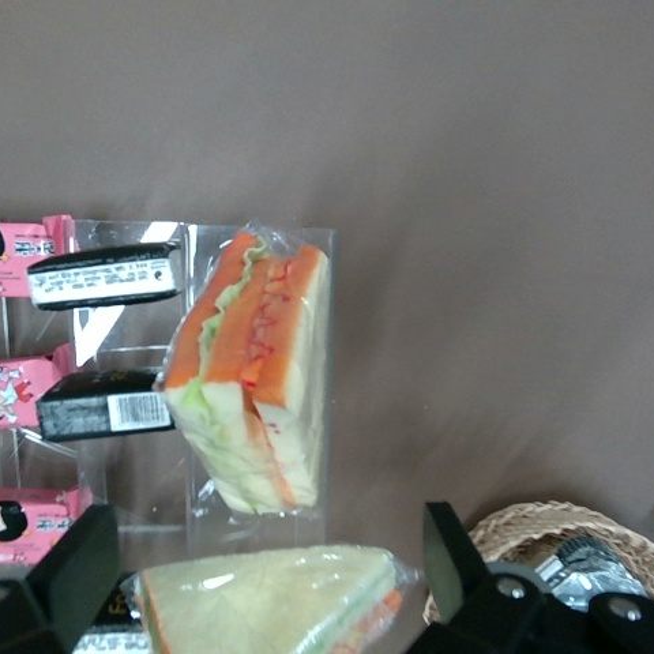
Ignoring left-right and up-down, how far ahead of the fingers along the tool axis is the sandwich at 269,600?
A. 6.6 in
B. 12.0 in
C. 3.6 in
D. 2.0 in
C.
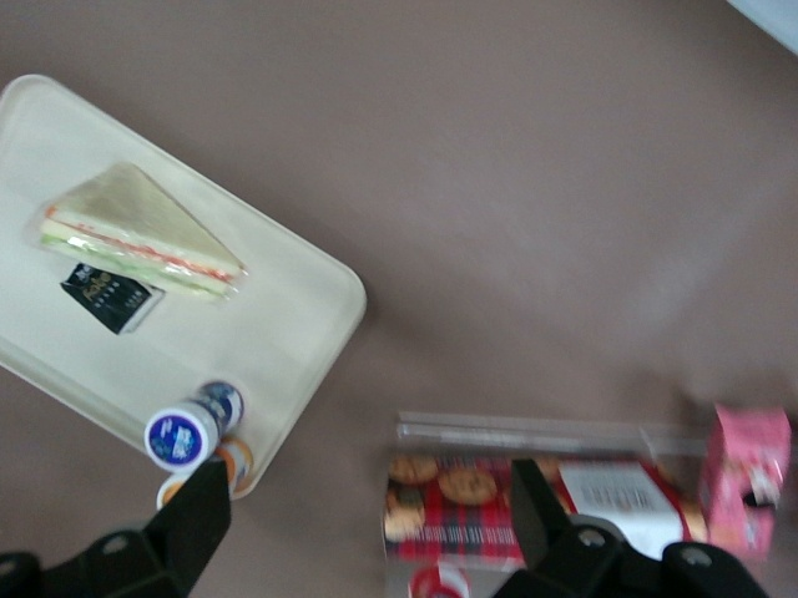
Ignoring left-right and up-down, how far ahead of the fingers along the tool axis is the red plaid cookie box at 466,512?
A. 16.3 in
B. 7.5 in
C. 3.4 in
B.
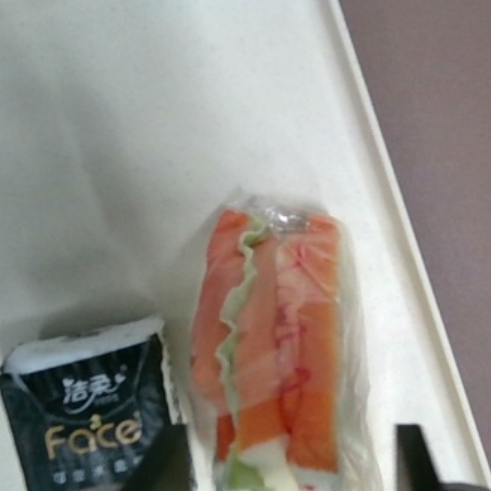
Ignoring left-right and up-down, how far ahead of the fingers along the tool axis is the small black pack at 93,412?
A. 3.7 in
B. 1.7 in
B.
